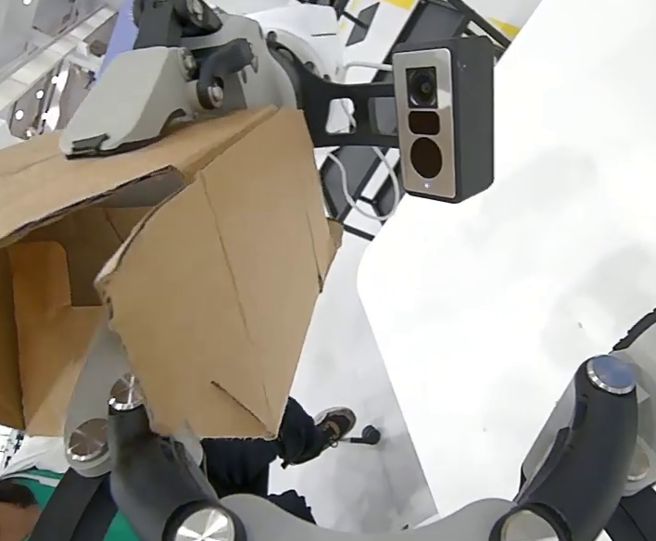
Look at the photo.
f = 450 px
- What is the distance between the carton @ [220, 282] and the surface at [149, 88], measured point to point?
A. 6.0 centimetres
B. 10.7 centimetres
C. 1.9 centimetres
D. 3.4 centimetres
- A
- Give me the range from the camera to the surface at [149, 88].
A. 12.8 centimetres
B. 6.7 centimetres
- A
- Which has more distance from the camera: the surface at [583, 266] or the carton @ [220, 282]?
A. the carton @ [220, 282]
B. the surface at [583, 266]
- B
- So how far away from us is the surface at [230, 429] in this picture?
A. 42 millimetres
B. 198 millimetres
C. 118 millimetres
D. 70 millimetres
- C
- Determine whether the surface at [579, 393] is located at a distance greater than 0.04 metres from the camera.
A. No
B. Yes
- B
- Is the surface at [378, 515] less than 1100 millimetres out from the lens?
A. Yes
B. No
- B
